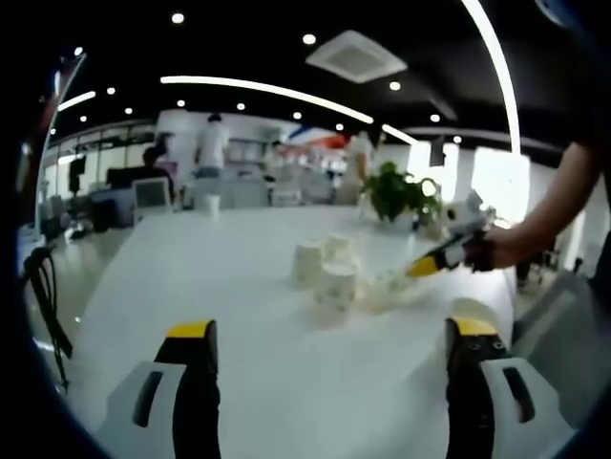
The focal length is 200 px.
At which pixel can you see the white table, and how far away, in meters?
(220, 287), 0.323 meters

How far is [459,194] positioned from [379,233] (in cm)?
506.0

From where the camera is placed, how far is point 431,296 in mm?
361

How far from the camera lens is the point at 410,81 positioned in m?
2.49

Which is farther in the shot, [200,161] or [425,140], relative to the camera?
[425,140]

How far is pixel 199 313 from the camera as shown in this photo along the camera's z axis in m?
0.24

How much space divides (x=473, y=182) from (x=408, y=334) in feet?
18.18

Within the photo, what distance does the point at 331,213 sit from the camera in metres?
1.12

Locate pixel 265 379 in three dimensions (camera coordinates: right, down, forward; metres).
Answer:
(-0.063, 0.154, 0.170)

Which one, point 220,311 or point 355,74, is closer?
point 220,311

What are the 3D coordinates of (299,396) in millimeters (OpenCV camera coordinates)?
(-26, 162, 155)

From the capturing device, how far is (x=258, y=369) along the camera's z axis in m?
0.18

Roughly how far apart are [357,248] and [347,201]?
1.17m

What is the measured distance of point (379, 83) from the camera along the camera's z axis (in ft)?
9.33

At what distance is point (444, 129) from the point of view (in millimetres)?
3779

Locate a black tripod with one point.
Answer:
[43, 287]

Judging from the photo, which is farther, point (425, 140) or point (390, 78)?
point (425, 140)

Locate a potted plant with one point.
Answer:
(401, 191)

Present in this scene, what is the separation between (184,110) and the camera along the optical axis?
3203mm

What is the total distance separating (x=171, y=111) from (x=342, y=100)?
4.06 m

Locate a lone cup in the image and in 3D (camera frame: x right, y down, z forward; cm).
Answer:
(212, 203), at (-50.6, -13.8, 80.3)
